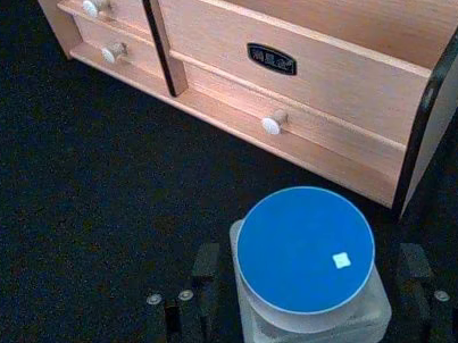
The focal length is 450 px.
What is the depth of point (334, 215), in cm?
16.9
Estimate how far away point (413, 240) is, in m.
0.23
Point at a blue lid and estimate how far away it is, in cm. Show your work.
Position in the image: (306, 247)
Opposite edges: (238, 251), (374, 251)
Span in pixels = 374 − 238 = 136 px
Actual span ≈ 5.0 cm
Distance = focal length × actual span / span in pixels = 450 × 5.0 / 136 = 16.5 cm
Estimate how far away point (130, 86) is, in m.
0.32
